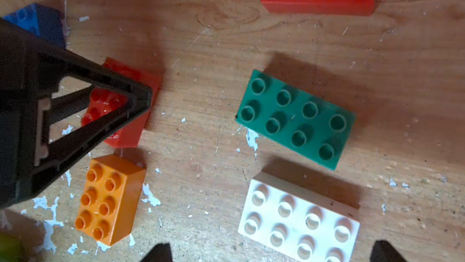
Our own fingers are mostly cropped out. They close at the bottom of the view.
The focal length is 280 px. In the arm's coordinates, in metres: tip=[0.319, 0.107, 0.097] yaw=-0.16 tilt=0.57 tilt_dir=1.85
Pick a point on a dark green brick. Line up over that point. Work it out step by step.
Dark green brick: pixel (310, 125)
Where the gripper would land: (305, 201)
Gap right in the picture ≈ 0.003 m
Gap up in the picture ≈ 0.040 m
Picture right, in the arm's axes = (cos(yaw), sin(yaw)) = (cos(-0.16), sin(-0.16)) = (0.987, -0.159)
Picture up, in the arm's axes = (-sin(yaw), cos(yaw)) = (0.159, 0.987)
Move = gap right * picture right + gap up * picture up = 0.003 * (0.987, -0.159) + 0.040 * (0.159, 0.987) = (0.009, 0.039) m
Goal = tip + move = (0.319, 0.107) + (0.009, 0.039) = (0.328, 0.146) m
Length of the move = sqrt(0.009^2 + 0.039^2) = 0.040 m
Lined up before the move (within 0.02 m)? 0.040 >= 0.02, so no
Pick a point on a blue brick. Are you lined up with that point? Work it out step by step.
Blue brick: pixel (37, 17)
Where the gripper would land: (305, 201)
Gap right in the picture ≈ -0.204 m
Gap up in the picture ≈ 0.111 m
Picture right, in the arm's axes = (cos(yaw), sin(yaw)) = (cos(-0.16), sin(-0.16)) = (0.987, -0.159)
Picture up, in the arm's axes = (-sin(yaw), cos(yaw)) = (0.159, 0.987)
Move = gap right * picture right + gap up * picture up = -0.204 * (0.987, -0.159) + 0.111 * (0.159, 0.987) = (-0.184, 0.142) m
Goal = tip + move = (0.319, 0.107) + (-0.184, 0.142) = (0.135, 0.249) m
Length of the move = sqrt((-0.184)^2 + 0.142^2) = 0.232 m
Lined up (within 0.02 m)? 0.232 >= 0.02, so no
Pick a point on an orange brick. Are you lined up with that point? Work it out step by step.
Orange brick: pixel (115, 178)
Where the gripper would land: (305, 201)
Gap right in the picture ≈ -0.130 m
Gap up in the picture ≈ 0.003 m
Picture right, in the arm's axes = (cos(yaw), sin(yaw)) = (cos(-0.16), sin(-0.16)) = (0.987, -0.159)
Picture up, in the arm's axes = (-sin(yaw), cos(yaw)) = (0.159, 0.987)
Move = gap right * picture right + gap up * picture up = -0.130 * (0.987, -0.159) + 0.003 * (0.159, 0.987) = (-0.128, 0.024) m
Goal = tip + move = (0.319, 0.107) + (-0.128, 0.024) = (0.191, 0.131) m
Length of the move = sqrt((-0.128)^2 + 0.024^2) = 0.130 m
Lined up (within 0.02 m)? 0.130 >= 0.02, so no
